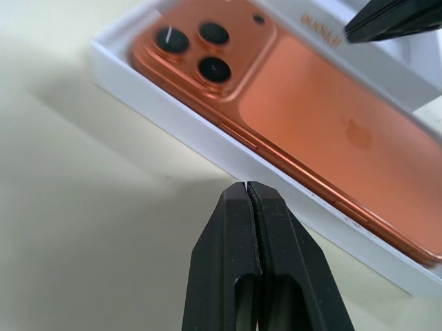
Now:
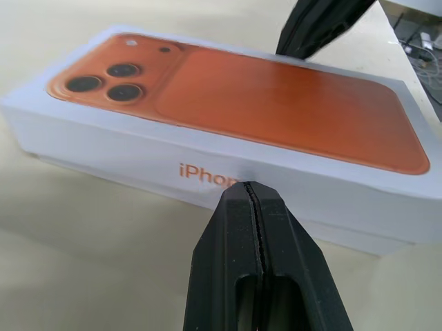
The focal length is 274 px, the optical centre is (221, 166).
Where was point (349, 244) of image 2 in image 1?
[390, 265]
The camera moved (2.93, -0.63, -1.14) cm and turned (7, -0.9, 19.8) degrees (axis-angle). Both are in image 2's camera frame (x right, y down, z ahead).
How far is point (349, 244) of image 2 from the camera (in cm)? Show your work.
Match in image 1: (390, 265)
Lens distortion: small
Corrected for the turn = (390, 265) rotated by (-7, 0.9, -19.8) degrees = (434, 237)
Disparity in x = 434 − 349 = 85 px
Pixels from centre = 434 − 221 = 213 px
Depth = (focal length × move right − pixels from centre × move ahead) / disparity = (274 × 2.93 − 213 × (-1.14)) / 85 = (802.82 − (-242.82)) / 85 = 1045.64 / 85 = 12.3 cm
